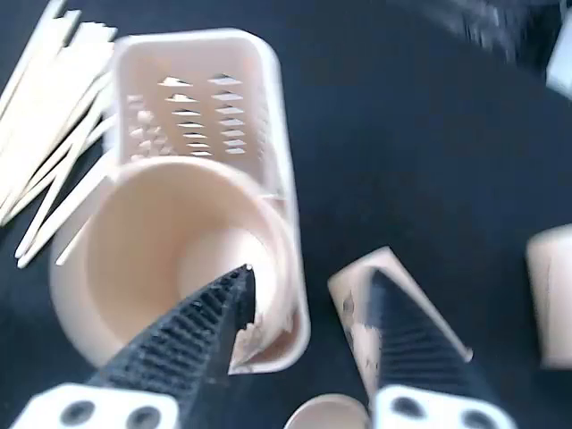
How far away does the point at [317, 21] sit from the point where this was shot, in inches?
Roughly 14.3 inches.
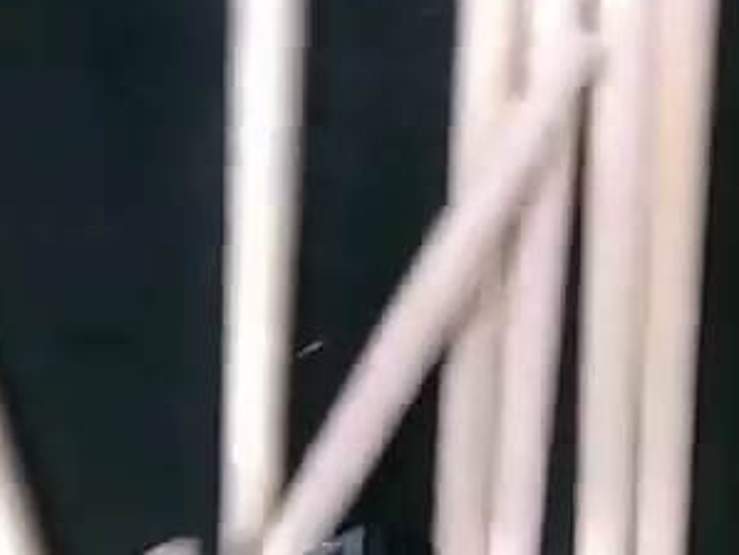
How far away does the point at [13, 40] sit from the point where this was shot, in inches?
Roughly 4.5 inches.
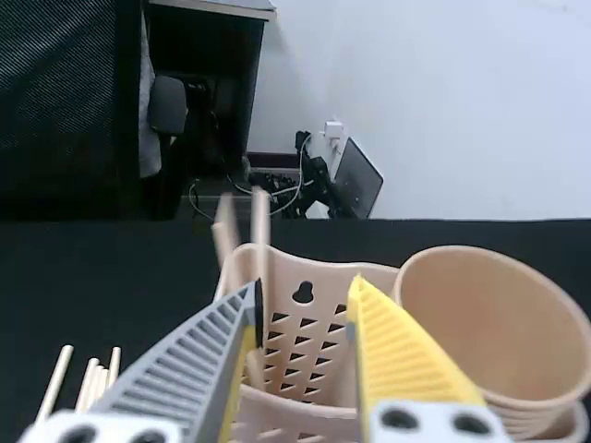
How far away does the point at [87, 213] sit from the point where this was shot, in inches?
Roughly 28.2 inches.
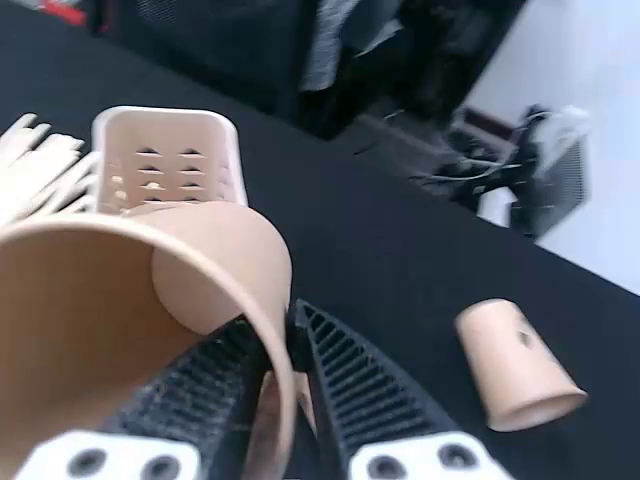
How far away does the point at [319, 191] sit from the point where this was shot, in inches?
Roughly 18.1 inches.
